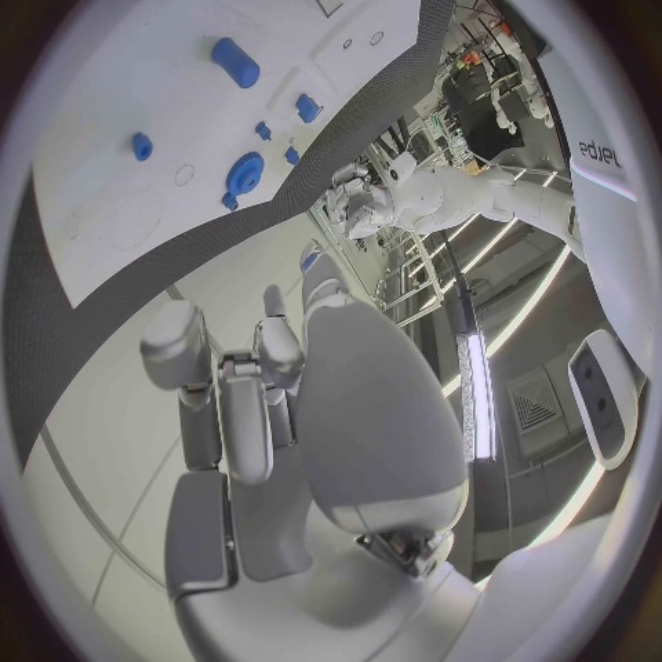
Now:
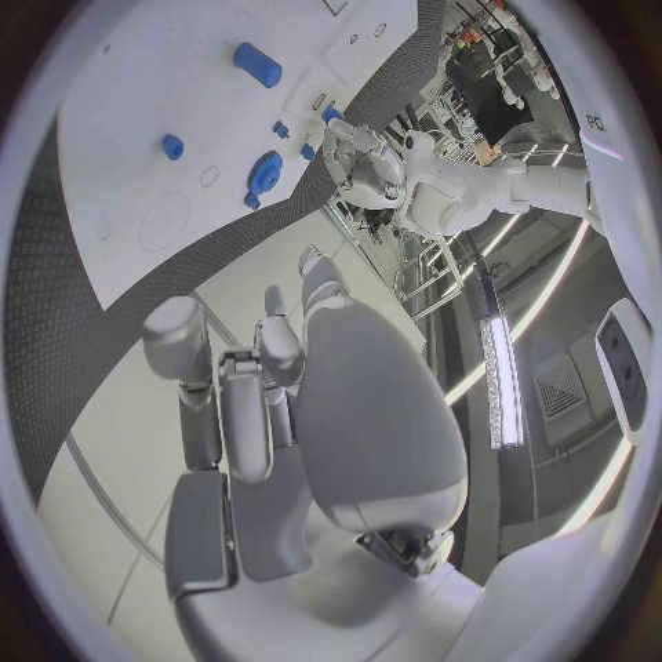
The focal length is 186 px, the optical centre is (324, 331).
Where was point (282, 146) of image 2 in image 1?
[264, 148]
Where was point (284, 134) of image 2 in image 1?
[266, 136]
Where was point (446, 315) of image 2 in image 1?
[425, 326]
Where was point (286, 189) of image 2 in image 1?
[267, 191]
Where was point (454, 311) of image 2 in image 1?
[433, 323]
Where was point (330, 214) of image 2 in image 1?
[315, 217]
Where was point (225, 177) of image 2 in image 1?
[201, 176]
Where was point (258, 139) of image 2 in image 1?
[238, 140]
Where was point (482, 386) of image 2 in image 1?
[456, 399]
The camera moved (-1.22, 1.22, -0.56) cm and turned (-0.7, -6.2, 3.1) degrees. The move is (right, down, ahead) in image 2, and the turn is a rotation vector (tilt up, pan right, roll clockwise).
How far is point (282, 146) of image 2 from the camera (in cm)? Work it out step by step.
Match in image 1: (264, 148)
Lens distortion: too large to triangulate
Depth ~ 22.8 cm
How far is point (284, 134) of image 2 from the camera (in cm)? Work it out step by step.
Match in image 1: (266, 136)
Lens distortion: too large to triangulate
Depth ~ 18.7 cm
